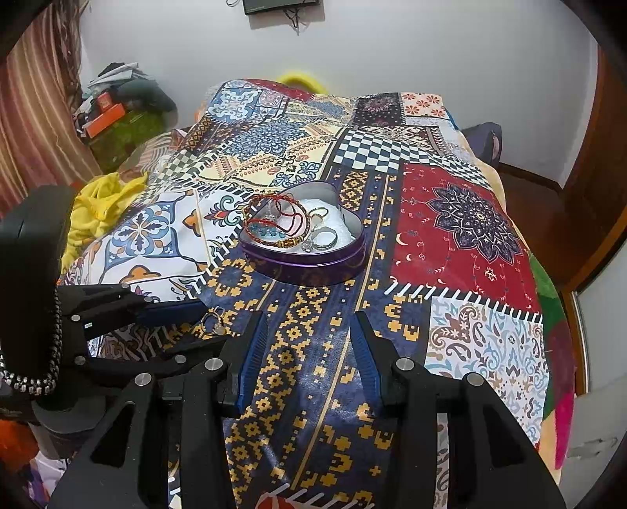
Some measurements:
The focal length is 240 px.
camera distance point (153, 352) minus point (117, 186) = -16.1 inches.
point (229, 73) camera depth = 43.0 inches.
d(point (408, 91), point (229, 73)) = 41.5 inches.
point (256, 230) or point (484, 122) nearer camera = Point (256, 230).
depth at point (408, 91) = 40.1 inches.
